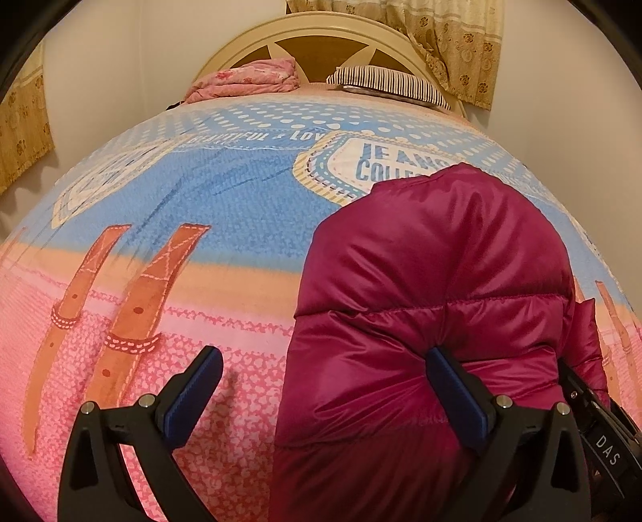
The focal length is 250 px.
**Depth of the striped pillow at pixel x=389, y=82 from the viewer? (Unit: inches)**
36.7 inches

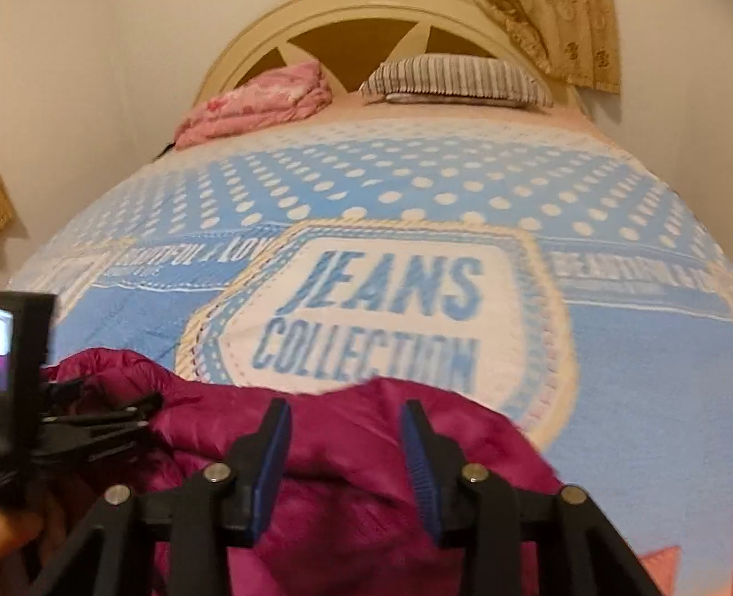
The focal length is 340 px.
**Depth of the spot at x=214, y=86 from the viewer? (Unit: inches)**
53.9 inches

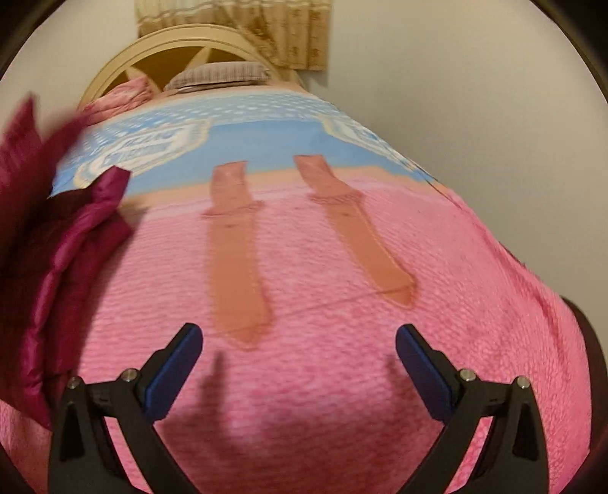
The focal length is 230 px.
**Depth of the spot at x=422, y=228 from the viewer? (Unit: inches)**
9.5 inches

